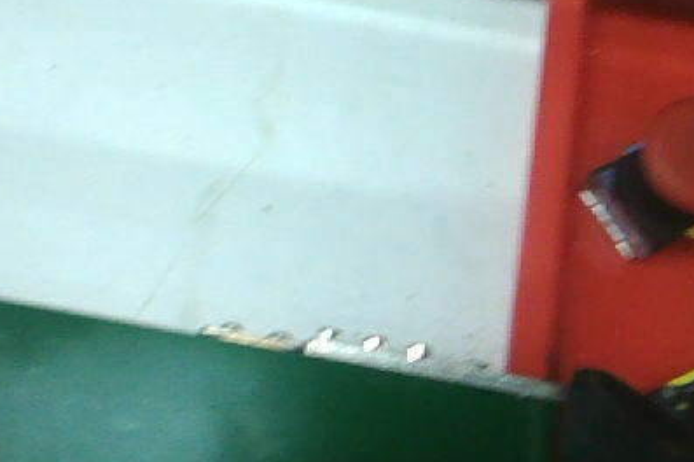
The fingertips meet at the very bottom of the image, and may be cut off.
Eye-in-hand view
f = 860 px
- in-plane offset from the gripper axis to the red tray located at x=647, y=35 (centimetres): 14.7 right / 1.2 up
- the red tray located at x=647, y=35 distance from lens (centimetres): 35.4
